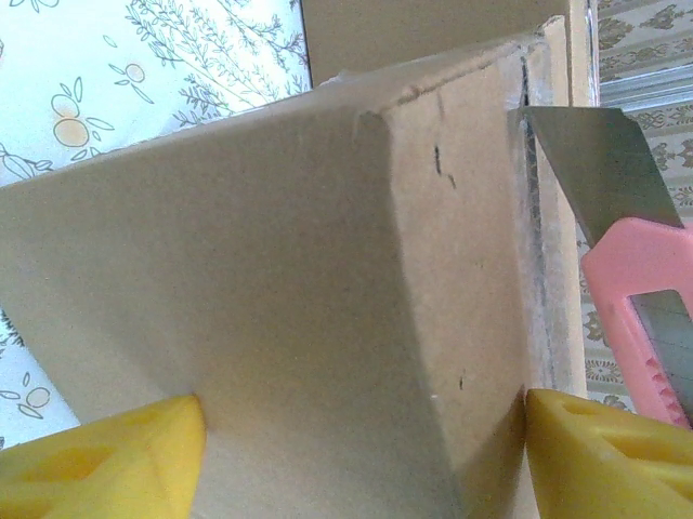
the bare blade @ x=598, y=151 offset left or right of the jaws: Right 4.9 centimeters
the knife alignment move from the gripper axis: Right 6.0 centimeters, up 3.2 centimeters
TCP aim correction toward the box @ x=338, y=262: Left 0.3 centimeters, up 4.7 centimeters
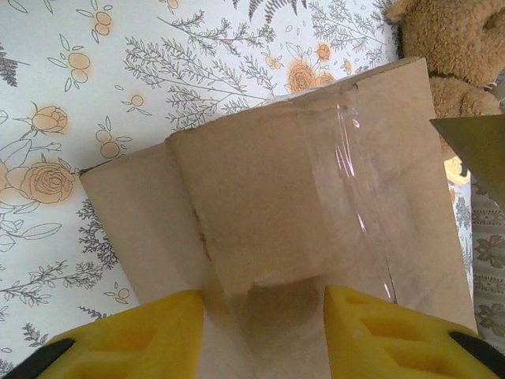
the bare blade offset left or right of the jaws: Right 5.7 centimeters
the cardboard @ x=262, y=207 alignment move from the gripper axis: Right 0.0 centimeters, up 3.0 centimeters
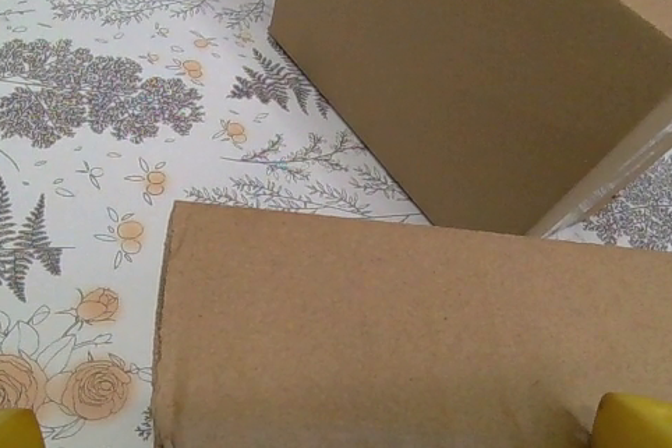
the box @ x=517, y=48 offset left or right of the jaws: Right 9.1 centimeters
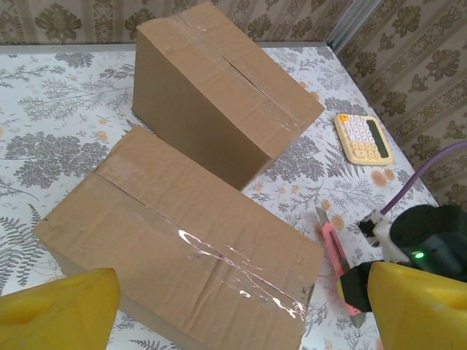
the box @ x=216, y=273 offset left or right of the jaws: Left 1.9 centimeters
